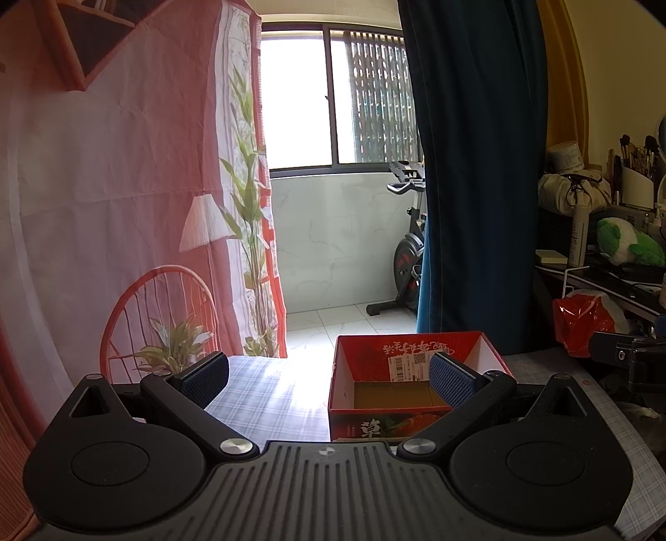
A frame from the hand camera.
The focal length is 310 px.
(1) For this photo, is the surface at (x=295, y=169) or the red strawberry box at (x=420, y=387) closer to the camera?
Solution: Of the surface at (x=295, y=169) and the red strawberry box at (x=420, y=387), the camera is closer to the red strawberry box at (x=420, y=387).
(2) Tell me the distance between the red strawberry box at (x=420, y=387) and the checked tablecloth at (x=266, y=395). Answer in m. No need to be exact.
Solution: distance from the red strawberry box at (x=420, y=387) to the checked tablecloth at (x=266, y=395) is roughly 0.33m
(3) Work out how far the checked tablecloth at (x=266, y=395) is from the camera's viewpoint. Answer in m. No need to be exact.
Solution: The checked tablecloth at (x=266, y=395) lies at roughly 0.65m from the camera.
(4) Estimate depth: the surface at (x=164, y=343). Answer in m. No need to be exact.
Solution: From where the picture was taken, the surface at (x=164, y=343) is about 0.56m away.
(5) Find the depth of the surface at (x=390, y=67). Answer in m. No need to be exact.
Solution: The estimated depth of the surface at (x=390, y=67) from the camera is 2.12m.
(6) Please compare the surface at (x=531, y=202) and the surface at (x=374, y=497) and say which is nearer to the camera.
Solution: Out of the surface at (x=531, y=202) and the surface at (x=374, y=497), closest to the camera is the surface at (x=374, y=497).
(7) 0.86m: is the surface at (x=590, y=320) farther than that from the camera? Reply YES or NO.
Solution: NO
